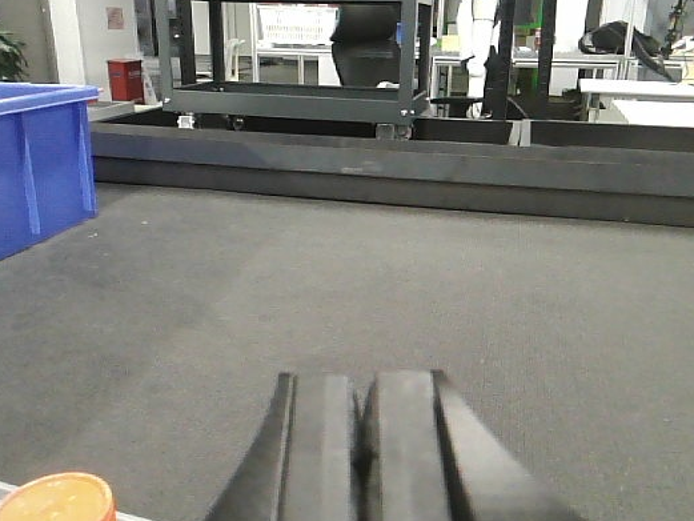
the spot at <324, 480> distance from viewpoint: 82 mm
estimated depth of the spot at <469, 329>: 587 mm
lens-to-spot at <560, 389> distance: 498 mm
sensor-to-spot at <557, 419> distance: 464 mm
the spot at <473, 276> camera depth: 697 mm
